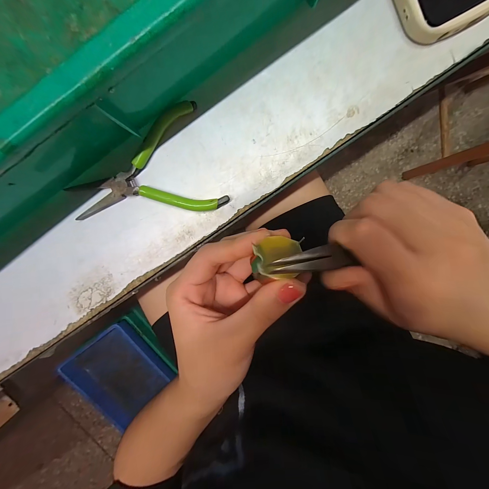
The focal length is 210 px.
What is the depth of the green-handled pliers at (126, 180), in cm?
16.6
